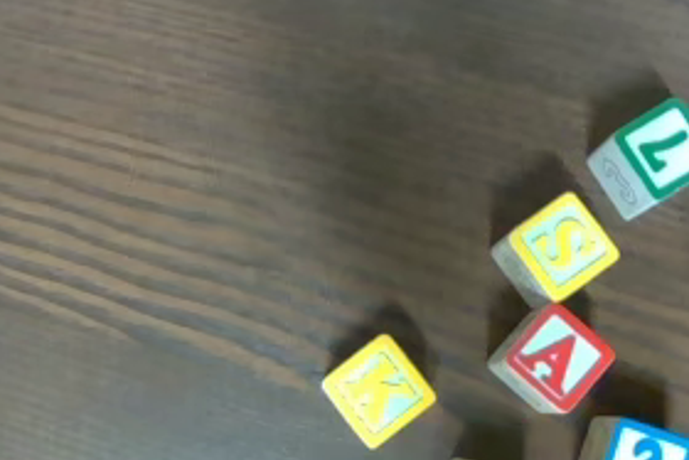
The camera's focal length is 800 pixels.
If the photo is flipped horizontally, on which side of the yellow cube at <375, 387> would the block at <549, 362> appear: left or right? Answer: left
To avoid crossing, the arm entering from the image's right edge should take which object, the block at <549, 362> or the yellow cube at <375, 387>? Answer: the block
